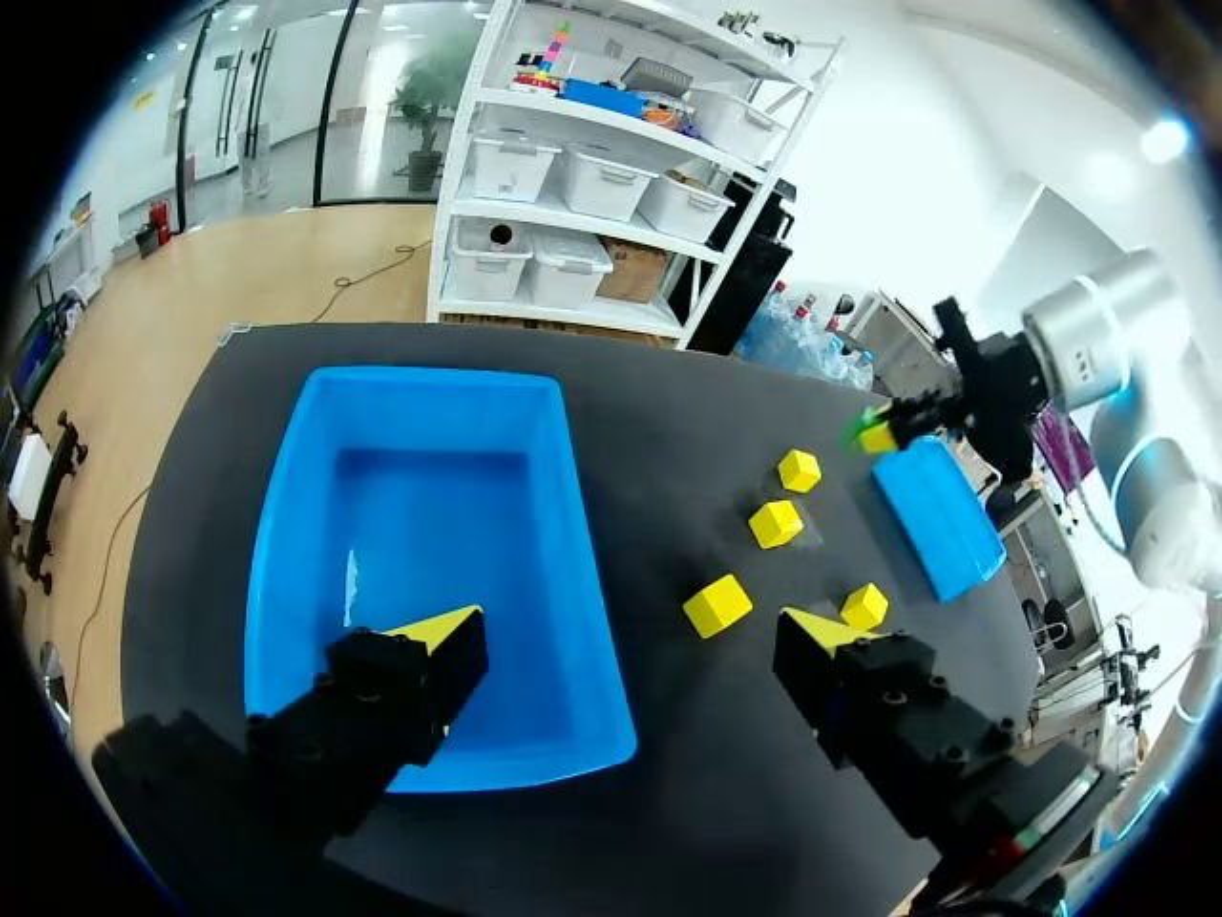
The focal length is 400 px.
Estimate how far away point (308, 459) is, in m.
0.18
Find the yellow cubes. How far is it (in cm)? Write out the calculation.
Position in the image: (720, 604)
Endpoints: (691, 624), (744, 589)
Size in the image = sqrt((744 - 691)**2 + (624 - 589)**2) = 64 px
True size ~ 4.3 cm
Depth = focal length * true size / size in the image = 400 * 4.3 / 64 = 26.9 cm
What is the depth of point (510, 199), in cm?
110.5
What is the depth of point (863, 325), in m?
2.65
